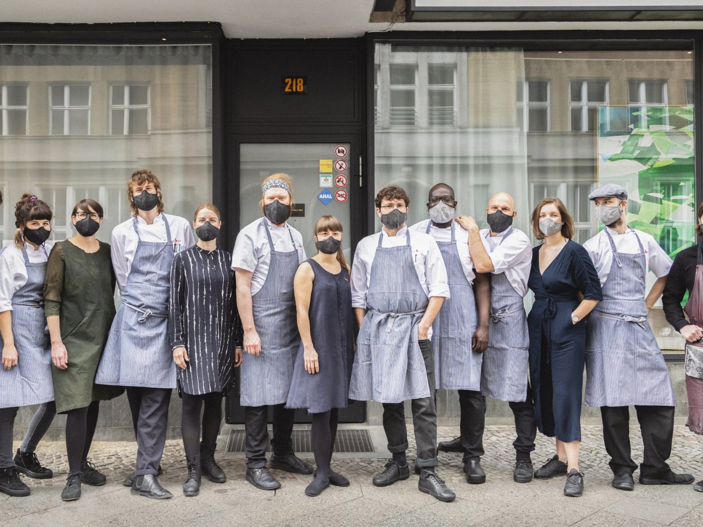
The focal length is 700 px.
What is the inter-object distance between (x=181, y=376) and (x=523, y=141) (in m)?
3.89

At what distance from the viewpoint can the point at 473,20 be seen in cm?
590

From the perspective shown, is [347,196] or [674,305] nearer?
[674,305]

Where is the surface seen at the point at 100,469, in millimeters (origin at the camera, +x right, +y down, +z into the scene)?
(-1831, 1502, 5020)

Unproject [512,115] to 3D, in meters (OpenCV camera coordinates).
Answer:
(1.49, -1.38, 6.55)

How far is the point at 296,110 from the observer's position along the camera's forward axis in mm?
6415

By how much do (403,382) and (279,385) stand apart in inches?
32.5

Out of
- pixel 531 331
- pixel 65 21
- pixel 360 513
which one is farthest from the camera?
pixel 65 21

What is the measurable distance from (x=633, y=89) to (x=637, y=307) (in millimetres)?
2804

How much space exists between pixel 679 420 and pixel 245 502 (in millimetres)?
4158

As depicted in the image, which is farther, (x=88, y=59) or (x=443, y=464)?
(x=88, y=59)

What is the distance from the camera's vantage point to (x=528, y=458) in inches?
190

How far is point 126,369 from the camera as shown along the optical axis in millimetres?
4429

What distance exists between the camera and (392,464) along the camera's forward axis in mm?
4721

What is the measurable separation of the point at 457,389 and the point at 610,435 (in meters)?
1.06

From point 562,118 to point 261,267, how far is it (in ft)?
11.7

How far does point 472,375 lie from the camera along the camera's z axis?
4741 mm

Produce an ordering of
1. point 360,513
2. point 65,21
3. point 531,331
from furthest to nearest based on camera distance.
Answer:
1. point 65,21
2. point 531,331
3. point 360,513

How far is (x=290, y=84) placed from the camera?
6393 mm

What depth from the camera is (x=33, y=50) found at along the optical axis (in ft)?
20.1

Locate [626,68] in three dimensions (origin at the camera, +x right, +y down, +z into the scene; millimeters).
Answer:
(2566, -1820, 6618)

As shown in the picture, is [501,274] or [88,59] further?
[88,59]

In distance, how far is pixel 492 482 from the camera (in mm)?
4719
